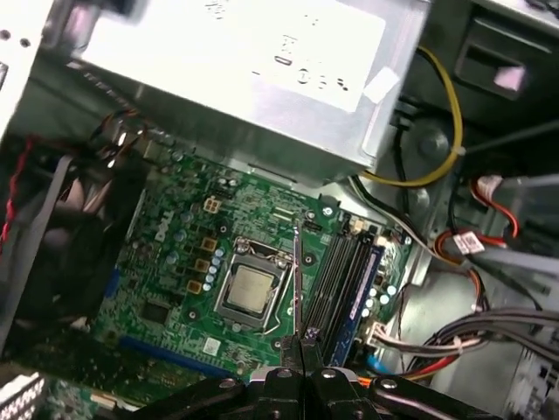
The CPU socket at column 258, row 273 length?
0.067 m.
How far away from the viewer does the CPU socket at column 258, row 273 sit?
0.282 m.
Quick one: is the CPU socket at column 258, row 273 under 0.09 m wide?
Yes.
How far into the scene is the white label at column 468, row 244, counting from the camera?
0.221 m.
